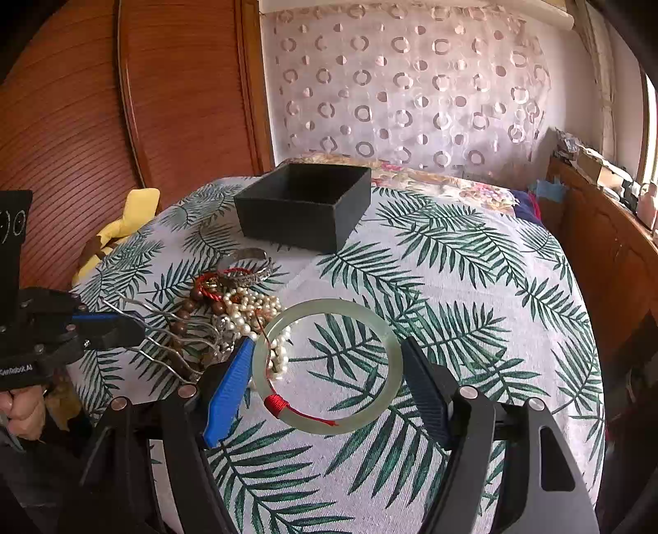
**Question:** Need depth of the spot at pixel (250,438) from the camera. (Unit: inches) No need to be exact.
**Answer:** 5 inches

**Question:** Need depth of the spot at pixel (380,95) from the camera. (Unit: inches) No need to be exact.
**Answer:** 62 inches

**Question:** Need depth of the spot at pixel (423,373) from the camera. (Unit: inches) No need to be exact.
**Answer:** 3 inches

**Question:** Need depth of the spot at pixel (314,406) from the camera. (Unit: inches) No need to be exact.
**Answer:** 6 inches

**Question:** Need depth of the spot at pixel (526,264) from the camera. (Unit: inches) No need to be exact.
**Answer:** 9 inches

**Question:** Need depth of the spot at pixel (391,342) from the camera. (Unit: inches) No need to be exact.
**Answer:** 5 inches

